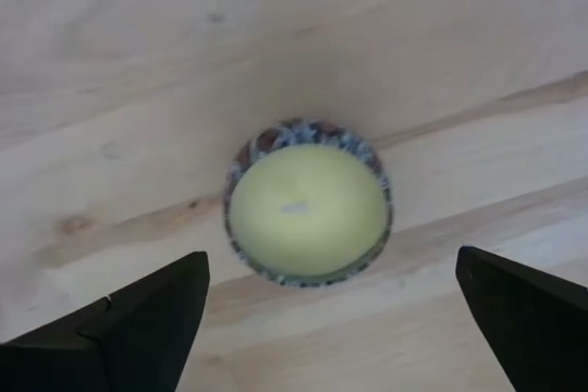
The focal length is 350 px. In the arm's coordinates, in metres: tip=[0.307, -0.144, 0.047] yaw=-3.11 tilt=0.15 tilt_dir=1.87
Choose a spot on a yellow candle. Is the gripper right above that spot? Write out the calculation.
Yellow candle: at (308, 206)
Where the gripper would land: (323, 221)
Gap right in the picture: about -0.006 m
Gap up in the picture: about 0.006 m
Picture right, in the arm's axes = (cos(yaw), sin(yaw)) = (cos(-3.11), sin(-3.11)) = (-1.000, -0.032)
Picture up, in the arm's axes = (-sin(yaw), cos(yaw)) = (0.032, -1.000)
Move = gap right * picture right + gap up * picture up = -0.006 * (-1.000, -0.032) + 0.006 * (0.032, -1.000) = (0.006, -0.006) m
Target = tip + move = (0.307, -0.144) + (0.006, -0.006) = (0.313, -0.150) m
Distance to move = sqrt(0.006^2 + (-0.006)^2) = 0.008 m
Lined up (within 0.02 m)? 0.008 < 0.02, so yes
